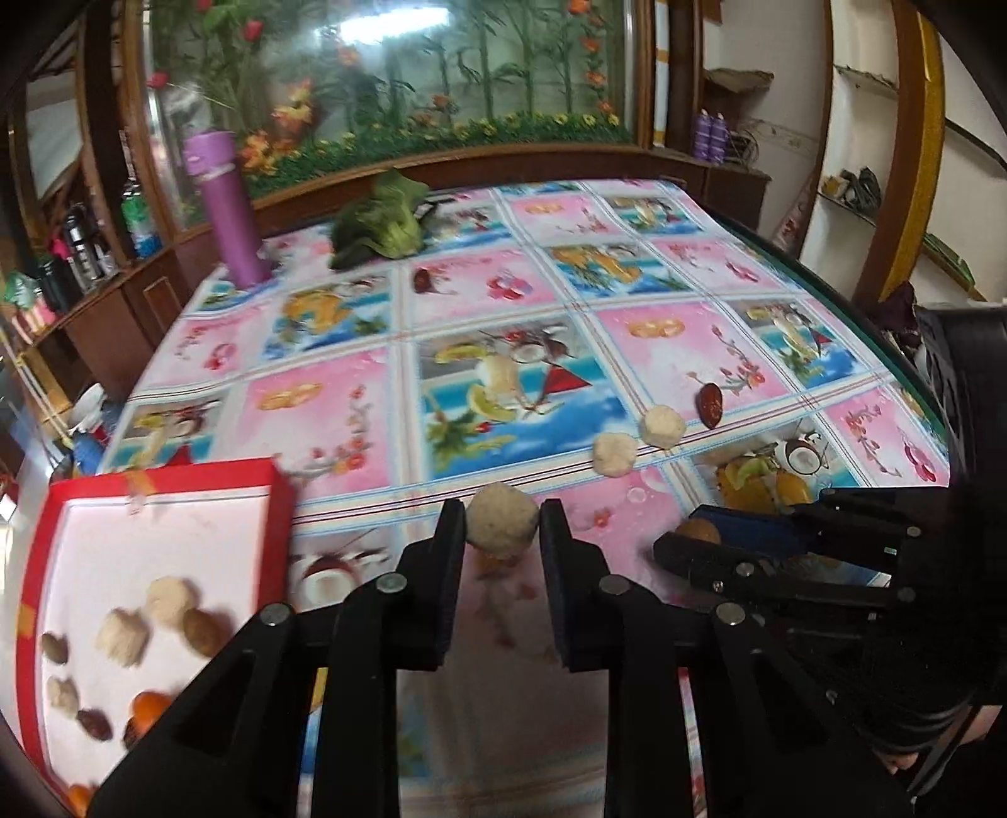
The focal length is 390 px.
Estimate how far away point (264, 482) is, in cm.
18.3
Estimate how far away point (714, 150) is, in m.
1.066
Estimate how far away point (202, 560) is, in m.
0.157
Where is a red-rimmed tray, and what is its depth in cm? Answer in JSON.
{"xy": [214, 523], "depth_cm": 17.4}
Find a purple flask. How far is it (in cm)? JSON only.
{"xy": [211, 166], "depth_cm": 28.3}
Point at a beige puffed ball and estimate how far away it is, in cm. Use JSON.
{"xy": [501, 515], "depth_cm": 11.4}
